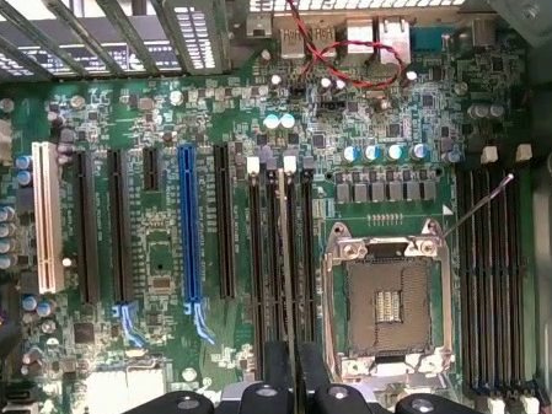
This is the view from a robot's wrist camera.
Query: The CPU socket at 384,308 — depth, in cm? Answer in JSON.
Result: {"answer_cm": 29.4}
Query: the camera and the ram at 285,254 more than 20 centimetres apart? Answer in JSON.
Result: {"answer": true}
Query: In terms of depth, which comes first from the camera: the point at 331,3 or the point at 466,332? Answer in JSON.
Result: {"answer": "point at 331,3"}
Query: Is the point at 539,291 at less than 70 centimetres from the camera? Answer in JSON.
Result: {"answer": true}
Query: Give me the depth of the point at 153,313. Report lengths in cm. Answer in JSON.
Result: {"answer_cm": 28.7}
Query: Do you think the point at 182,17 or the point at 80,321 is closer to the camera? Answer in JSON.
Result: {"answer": "point at 182,17"}
